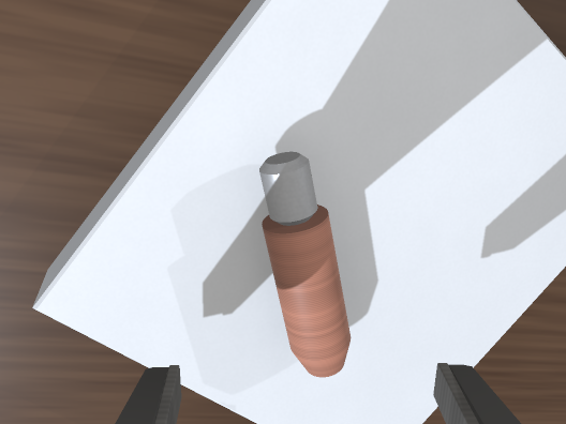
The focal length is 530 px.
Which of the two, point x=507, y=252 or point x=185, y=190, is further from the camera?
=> point x=507, y=252
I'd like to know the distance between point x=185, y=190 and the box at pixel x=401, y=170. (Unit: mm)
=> around 51 millimeters
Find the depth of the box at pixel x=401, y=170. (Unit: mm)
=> around 126 millimeters
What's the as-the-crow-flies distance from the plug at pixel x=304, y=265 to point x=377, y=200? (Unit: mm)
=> around 28 millimeters
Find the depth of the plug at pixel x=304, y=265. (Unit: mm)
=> around 111 millimeters
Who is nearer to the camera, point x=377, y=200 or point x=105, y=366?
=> point x=377, y=200
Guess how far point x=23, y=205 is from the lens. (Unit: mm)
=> around 128 millimeters
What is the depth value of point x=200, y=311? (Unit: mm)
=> around 126 millimeters
